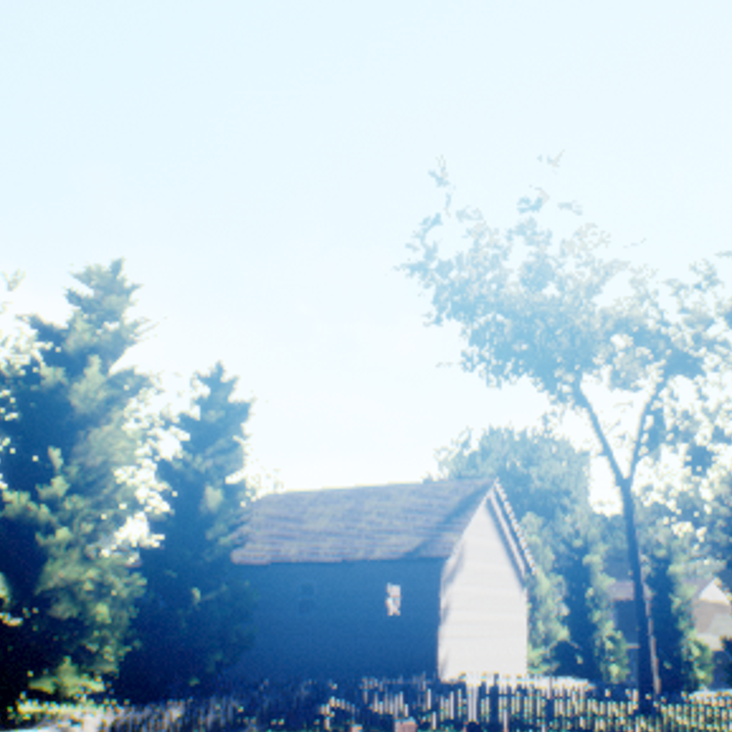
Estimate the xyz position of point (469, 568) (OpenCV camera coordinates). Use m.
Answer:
(5.63, 9.82, 43.15)

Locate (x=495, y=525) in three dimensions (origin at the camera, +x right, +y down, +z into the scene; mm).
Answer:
(7455, 8373, 46202)

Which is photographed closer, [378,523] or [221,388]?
[221,388]

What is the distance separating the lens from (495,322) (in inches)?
1560

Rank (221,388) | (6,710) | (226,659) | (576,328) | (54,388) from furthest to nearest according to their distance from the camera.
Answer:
(576,328)
(221,388)
(226,659)
(54,388)
(6,710)

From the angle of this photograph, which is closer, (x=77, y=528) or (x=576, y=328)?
(x=77, y=528)

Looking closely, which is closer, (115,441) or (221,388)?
(115,441)

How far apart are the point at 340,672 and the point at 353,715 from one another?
12.7m

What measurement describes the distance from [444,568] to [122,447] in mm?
19154

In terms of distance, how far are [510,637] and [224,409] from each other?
2259cm

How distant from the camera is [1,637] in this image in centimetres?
2533

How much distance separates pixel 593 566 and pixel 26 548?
39.6 metres

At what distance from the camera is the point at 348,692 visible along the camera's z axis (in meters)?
30.3

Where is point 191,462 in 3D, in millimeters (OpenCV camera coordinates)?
(-6171, 3251, 32725)

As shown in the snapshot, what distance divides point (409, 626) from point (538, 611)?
41.1m

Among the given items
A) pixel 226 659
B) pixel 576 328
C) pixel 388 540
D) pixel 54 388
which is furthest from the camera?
pixel 388 540

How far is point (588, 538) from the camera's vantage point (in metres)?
56.0

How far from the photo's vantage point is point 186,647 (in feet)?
101

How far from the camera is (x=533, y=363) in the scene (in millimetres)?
35756

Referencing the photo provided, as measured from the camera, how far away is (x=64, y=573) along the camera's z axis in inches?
1020

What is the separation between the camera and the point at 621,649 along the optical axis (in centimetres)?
5468

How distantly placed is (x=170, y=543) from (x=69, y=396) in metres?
8.26

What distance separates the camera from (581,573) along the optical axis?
55.4m
